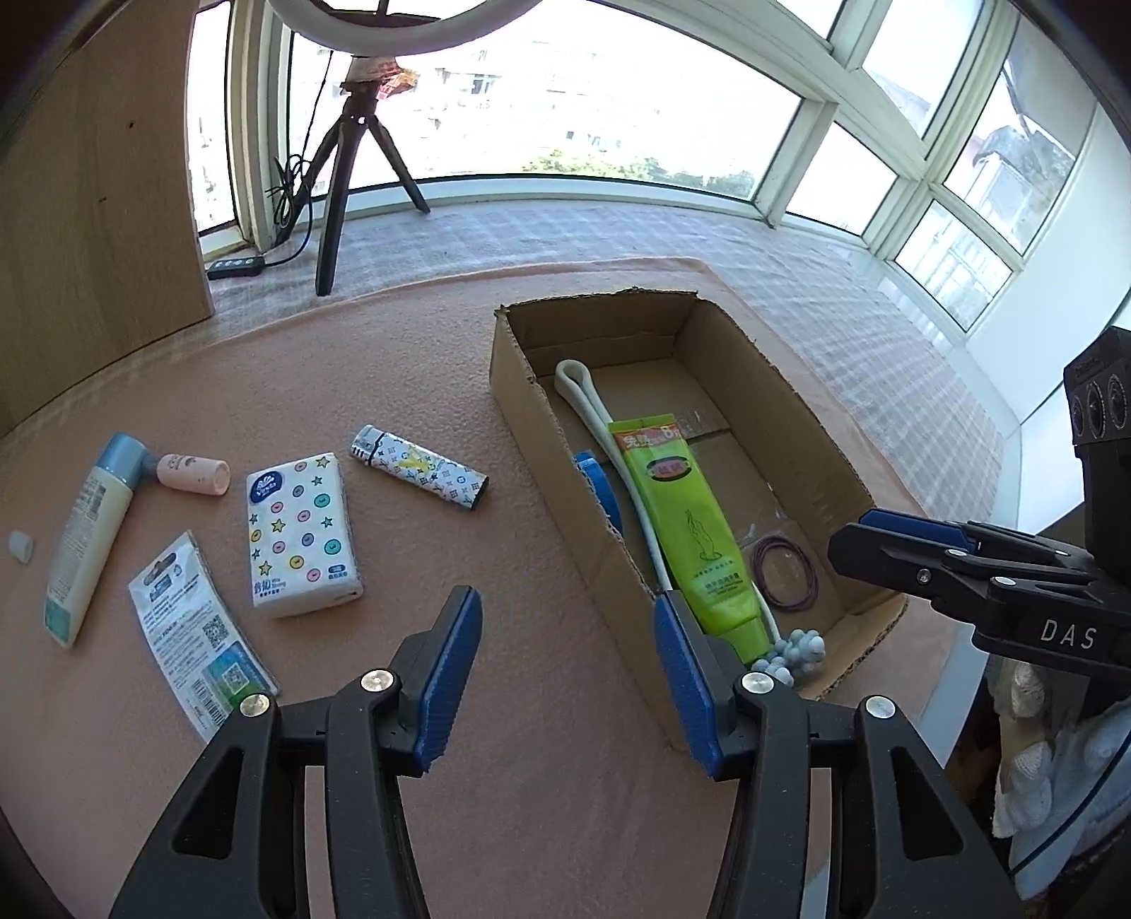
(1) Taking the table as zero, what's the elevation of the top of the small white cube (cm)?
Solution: 2.9 centimetres.
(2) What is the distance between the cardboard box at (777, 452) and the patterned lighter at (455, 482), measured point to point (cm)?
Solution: 21.6 centimetres.
